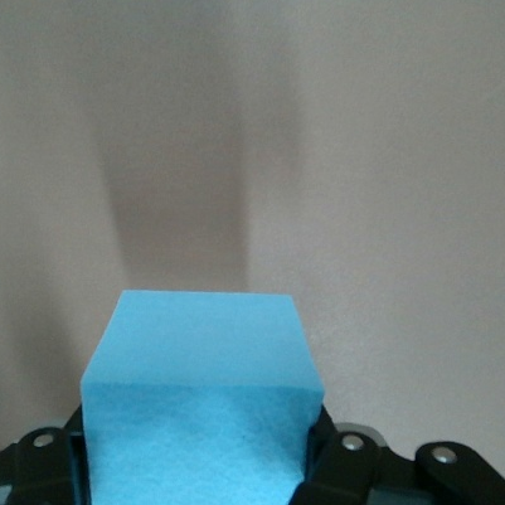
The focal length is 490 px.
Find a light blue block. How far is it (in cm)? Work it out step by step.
Location: (203, 387)
Edge pixels: (83, 408), (319, 408)
Span in the image = 319 - 83 = 236 px
Real span: about 5.6 cm
Depth = focal length * real span / span in the image = 490 * 5.6 / 236 = 11.6 cm
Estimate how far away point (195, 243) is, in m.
0.253
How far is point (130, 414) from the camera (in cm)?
11.4
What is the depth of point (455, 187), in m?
0.244
